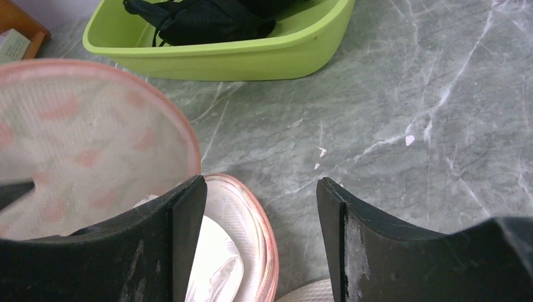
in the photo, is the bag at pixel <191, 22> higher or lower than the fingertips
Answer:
In the photo, the bag at pixel <191, 22> appears higher than the fingertips.
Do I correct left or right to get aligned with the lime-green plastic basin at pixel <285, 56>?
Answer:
The lime-green plastic basin at pixel <285, 56>? right.
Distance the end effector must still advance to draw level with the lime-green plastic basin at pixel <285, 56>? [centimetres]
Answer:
Still 15.3 cm.
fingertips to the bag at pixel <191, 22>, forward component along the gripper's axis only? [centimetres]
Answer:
About 22.1 cm, forward only.
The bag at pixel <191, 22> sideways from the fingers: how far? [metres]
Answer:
For the bag at pixel <191, 22>: 0.085 m left.
